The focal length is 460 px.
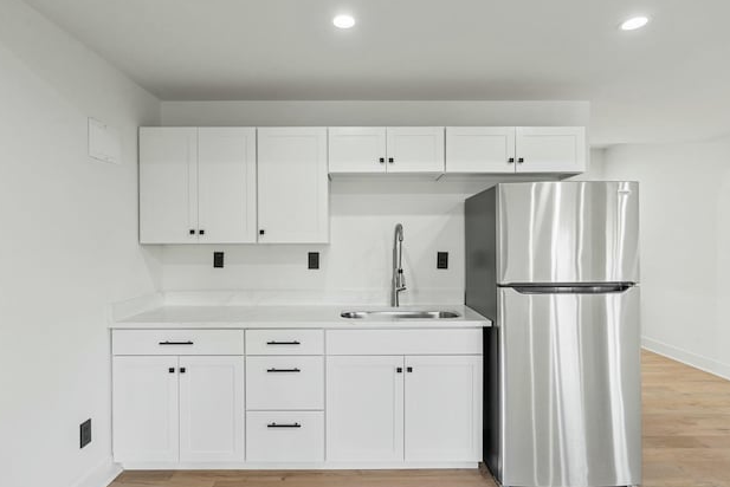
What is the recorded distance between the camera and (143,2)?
6.24 feet

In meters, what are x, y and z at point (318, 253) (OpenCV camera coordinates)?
(-0.32, 0.07, 3.21)

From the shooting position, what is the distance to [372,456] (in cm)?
256

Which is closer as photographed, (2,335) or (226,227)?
(2,335)

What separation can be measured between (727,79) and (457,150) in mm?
1693

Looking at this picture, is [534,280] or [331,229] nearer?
[534,280]

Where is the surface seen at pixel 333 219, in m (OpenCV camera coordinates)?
(-0.23, -0.17, 3.22)

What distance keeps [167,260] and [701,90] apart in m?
3.75

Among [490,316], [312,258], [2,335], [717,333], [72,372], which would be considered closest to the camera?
[2,335]

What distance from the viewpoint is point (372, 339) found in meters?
2.56

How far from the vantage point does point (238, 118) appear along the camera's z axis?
3170 mm

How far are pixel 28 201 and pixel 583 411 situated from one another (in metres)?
2.79

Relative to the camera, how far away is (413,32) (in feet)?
7.11

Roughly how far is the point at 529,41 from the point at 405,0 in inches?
29.8

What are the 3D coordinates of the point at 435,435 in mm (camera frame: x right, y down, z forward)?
(397, 1078, 2564)

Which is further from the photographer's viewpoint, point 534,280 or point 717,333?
point 717,333

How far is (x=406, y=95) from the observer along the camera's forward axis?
10.0 ft

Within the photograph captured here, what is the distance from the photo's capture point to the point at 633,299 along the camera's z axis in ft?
7.82

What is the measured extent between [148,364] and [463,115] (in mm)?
2532

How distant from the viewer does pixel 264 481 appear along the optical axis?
8.21ft

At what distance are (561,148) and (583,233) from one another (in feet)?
2.51

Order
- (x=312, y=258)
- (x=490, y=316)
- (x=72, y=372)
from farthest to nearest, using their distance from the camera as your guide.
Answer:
(x=312, y=258)
(x=490, y=316)
(x=72, y=372)

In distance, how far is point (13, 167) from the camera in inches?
71.9
